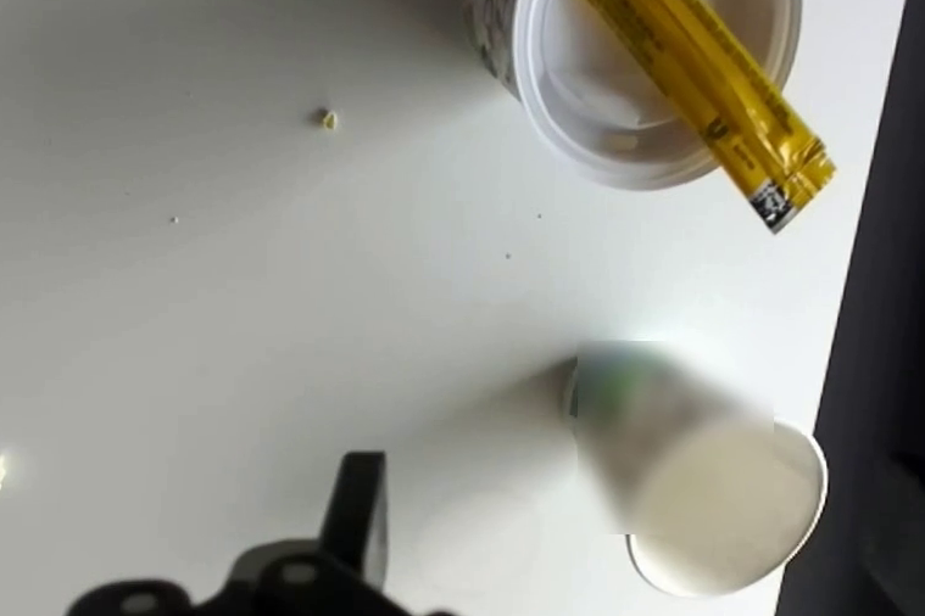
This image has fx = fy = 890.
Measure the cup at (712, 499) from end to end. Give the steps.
True span ~ 12.5 cm
Edge pixels: (564, 409), (798, 551)
Apparent span = sqrt((798 - 564)**2 + (551 - 409)**2) = 274 px
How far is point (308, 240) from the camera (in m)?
0.385
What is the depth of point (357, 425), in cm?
43.0
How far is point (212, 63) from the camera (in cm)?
34.6
